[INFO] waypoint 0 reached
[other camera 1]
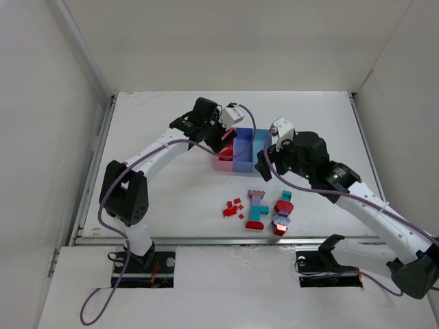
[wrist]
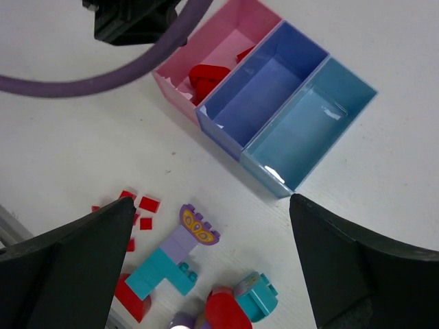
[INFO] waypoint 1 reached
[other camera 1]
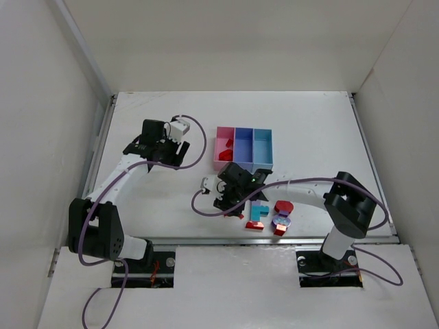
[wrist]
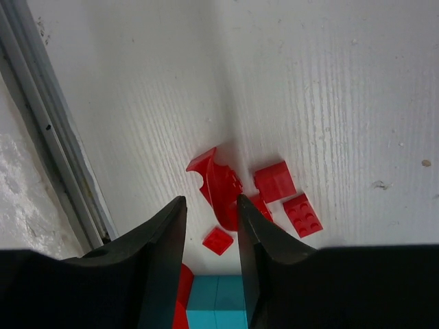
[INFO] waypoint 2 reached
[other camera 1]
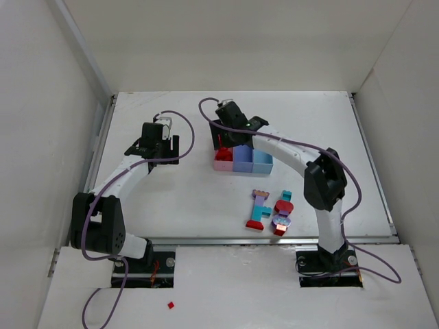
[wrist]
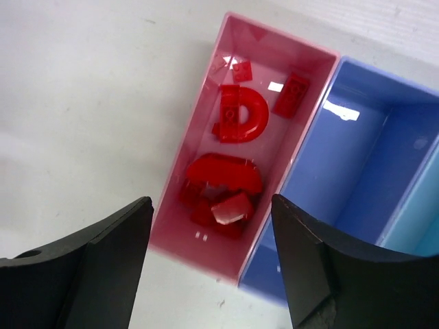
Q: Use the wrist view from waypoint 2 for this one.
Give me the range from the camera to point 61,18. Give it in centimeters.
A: About 24.4 cm
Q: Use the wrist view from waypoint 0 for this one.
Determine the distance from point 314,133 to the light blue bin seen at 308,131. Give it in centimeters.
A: About 0.8 cm
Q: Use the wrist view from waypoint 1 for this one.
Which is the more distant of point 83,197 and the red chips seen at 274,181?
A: Point 83,197
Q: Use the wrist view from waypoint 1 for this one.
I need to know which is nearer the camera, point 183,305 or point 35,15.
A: Point 35,15
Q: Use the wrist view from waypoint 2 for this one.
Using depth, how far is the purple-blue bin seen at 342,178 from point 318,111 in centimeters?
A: About 9.9 cm
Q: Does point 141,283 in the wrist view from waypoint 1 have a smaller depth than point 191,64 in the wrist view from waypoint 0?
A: Yes
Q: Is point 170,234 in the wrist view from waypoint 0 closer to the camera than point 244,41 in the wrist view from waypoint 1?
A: No
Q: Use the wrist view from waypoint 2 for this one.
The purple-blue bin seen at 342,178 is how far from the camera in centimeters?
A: About 23.8 cm
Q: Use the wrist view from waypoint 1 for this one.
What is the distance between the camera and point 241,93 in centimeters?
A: About 15.3 cm
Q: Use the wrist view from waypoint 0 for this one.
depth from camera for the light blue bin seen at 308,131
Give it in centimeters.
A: About 38.2 cm
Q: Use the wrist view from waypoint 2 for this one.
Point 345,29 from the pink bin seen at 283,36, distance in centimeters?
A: About 9.5 cm
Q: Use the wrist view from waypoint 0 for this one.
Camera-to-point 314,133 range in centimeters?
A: About 38.1 cm
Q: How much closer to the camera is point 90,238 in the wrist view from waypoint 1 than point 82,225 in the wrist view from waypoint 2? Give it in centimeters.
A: 7.4 cm
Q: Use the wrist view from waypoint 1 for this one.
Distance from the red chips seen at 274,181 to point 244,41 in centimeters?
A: About 7.9 cm
